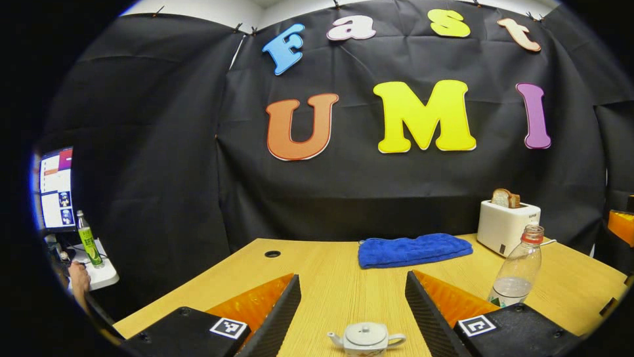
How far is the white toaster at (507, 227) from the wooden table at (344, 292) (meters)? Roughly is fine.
approx. 0.45 m
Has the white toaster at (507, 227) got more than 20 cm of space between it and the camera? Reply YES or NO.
YES
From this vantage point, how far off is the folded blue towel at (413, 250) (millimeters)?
approx. 506 mm
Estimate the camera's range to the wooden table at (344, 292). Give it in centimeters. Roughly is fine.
approx. 39 cm
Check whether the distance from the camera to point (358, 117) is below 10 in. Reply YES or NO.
NO
